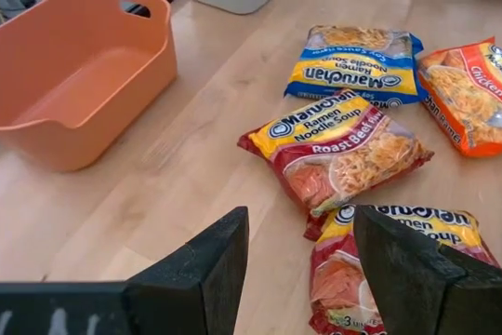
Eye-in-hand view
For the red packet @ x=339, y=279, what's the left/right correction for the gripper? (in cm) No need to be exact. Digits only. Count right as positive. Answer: +3
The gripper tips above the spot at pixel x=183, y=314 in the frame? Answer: yes
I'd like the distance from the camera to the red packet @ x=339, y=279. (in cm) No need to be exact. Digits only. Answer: 17
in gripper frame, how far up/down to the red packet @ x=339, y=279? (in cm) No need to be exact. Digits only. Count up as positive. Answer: -6
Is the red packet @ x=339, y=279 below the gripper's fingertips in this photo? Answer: yes
